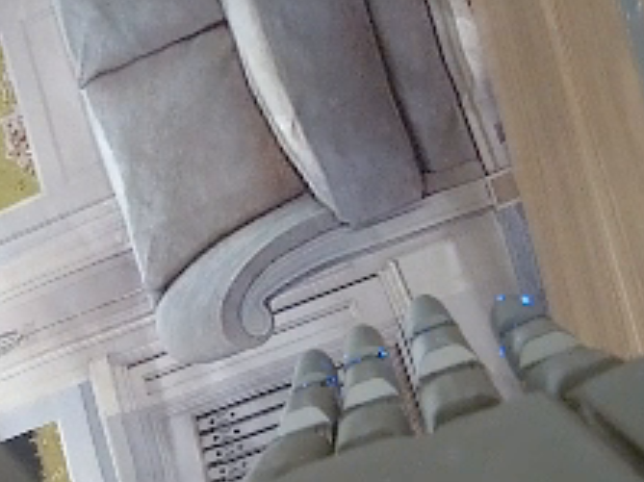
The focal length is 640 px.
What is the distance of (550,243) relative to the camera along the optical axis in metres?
0.489

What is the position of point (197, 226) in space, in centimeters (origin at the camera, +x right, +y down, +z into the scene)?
(-11.5, -1.1, 57.3)

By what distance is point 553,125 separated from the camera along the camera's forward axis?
42.6 cm

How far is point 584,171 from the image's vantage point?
38.4 cm

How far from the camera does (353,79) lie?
57.9cm

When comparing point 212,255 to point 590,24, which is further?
point 212,255

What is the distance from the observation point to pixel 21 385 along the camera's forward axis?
0.565 m

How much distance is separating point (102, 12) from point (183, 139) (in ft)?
0.460

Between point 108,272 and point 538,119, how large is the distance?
377mm

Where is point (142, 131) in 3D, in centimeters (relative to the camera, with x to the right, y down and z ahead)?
(-16.7, -9.2, 58.1)

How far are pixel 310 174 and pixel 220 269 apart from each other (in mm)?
111

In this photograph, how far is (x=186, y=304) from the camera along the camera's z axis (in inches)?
22.22

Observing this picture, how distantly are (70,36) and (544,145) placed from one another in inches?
16.91

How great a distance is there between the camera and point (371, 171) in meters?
0.563

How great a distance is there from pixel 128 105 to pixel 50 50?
0.096 m

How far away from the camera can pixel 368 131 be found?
569 millimetres

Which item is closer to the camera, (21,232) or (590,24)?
(590,24)

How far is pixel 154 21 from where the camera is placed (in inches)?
23.34

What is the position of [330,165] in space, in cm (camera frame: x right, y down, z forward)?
(0.5, -5.9, 56.3)

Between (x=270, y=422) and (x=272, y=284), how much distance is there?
110 mm
